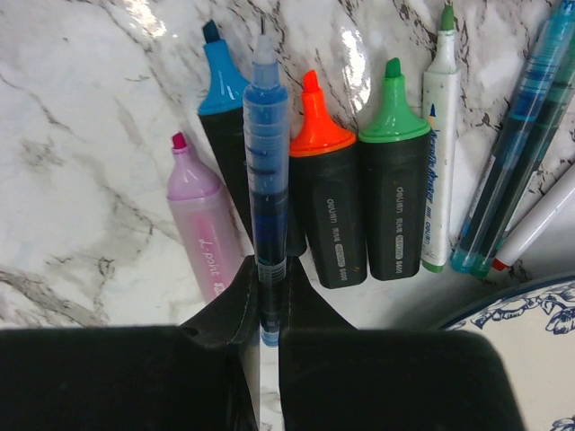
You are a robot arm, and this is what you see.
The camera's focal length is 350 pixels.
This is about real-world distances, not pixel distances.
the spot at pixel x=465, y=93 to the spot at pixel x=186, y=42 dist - 4.2 inches
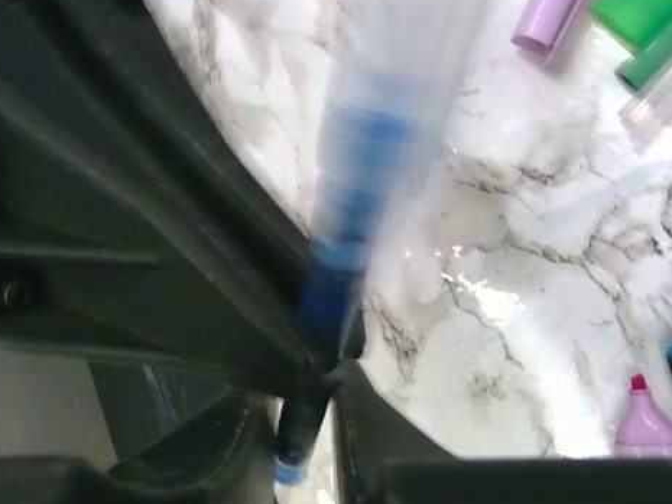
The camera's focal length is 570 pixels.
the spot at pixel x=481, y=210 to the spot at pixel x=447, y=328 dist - 2.2 inches
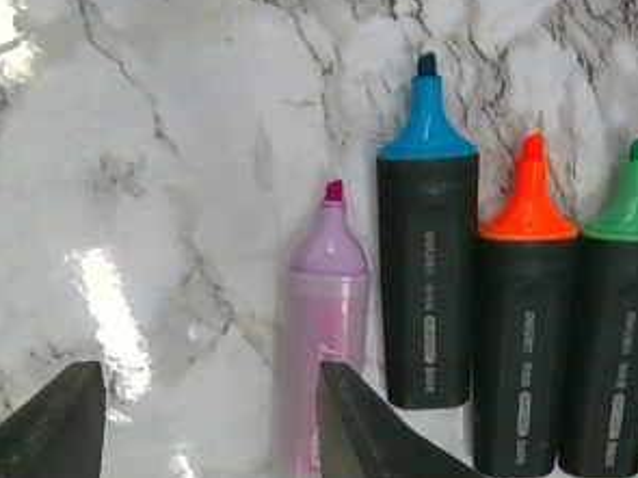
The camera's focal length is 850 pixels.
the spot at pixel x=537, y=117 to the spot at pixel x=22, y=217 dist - 5.8 inches
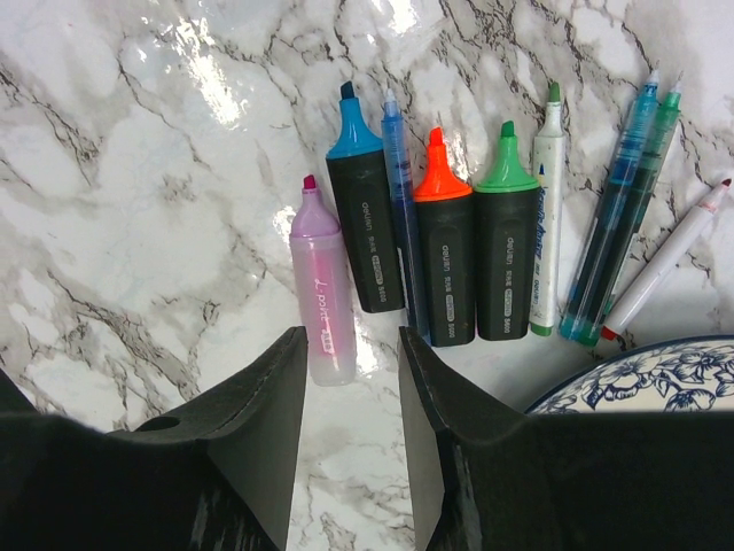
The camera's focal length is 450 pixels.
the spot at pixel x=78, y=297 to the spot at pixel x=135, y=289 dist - 1.2 inches
